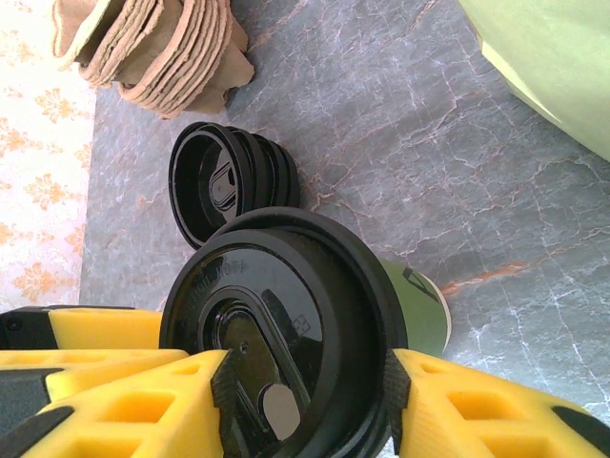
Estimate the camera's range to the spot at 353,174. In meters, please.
0.248 meters

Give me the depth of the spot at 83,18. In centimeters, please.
28.5 centimeters

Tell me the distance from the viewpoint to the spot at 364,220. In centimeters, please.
23.9 centimeters

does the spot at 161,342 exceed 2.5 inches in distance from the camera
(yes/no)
Yes

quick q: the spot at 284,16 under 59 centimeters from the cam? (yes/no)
Yes

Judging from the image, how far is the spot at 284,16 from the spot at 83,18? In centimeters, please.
15.6 centimeters

